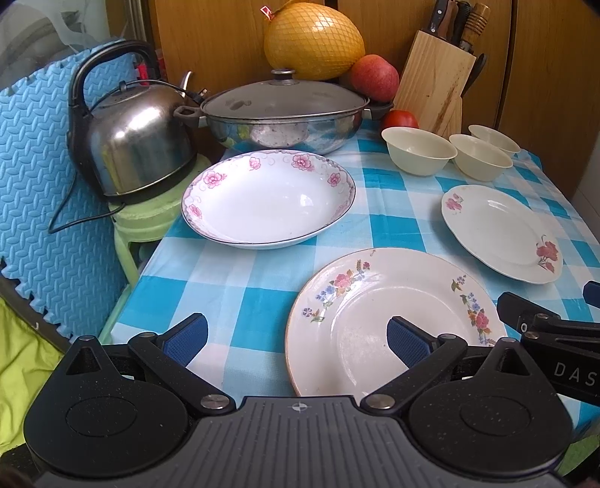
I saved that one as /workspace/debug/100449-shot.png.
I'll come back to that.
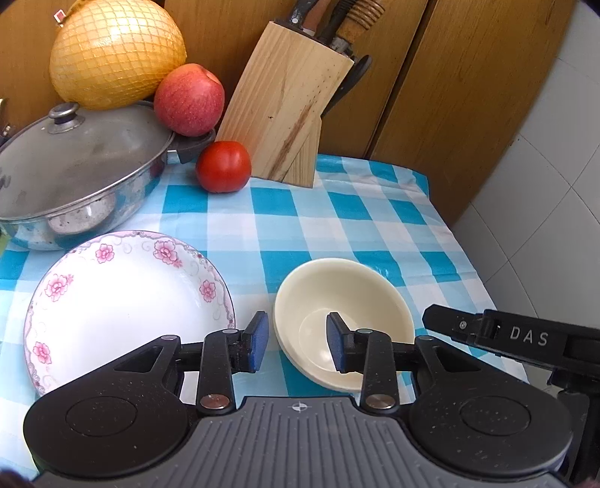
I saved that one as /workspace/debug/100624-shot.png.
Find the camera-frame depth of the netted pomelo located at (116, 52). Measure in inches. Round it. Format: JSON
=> {"answer_in": 7}
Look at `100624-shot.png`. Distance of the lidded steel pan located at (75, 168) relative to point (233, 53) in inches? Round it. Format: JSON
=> {"answer_in": 11}
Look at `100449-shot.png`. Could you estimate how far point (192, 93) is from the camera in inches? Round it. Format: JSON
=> {"answer_in": 18}
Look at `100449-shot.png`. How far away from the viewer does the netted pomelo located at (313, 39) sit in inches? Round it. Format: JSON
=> {"answer_in": 13}
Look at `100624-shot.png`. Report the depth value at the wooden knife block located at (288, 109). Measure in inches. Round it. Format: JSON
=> {"answer_in": 12}
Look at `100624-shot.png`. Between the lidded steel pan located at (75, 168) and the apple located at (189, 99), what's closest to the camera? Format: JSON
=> {"answer": "apple"}
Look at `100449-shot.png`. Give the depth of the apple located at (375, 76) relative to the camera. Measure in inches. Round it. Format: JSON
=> {"answer_in": 14}
